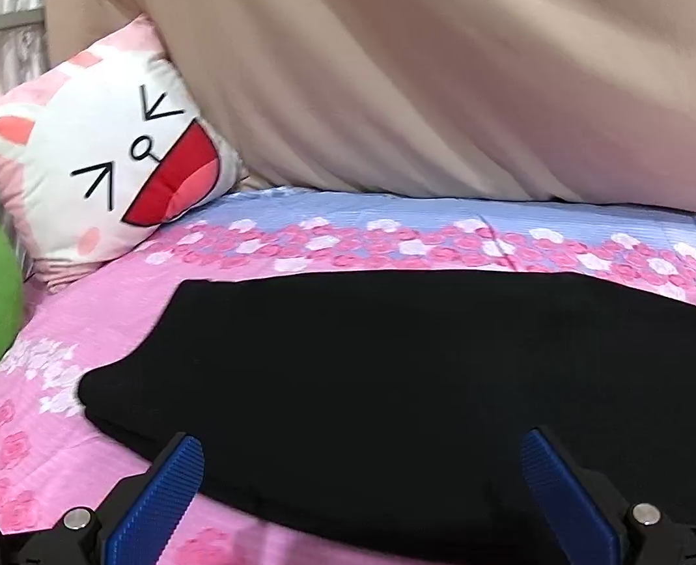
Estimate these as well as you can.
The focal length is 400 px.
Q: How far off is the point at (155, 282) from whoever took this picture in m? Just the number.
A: 0.423
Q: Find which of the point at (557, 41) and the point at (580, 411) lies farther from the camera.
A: point at (557, 41)
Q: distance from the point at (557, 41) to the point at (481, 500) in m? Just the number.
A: 0.410
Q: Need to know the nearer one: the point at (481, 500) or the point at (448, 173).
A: point at (481, 500)
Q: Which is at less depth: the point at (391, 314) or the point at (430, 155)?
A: point at (391, 314)
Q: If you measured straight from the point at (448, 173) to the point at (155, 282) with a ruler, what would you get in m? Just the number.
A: 0.389
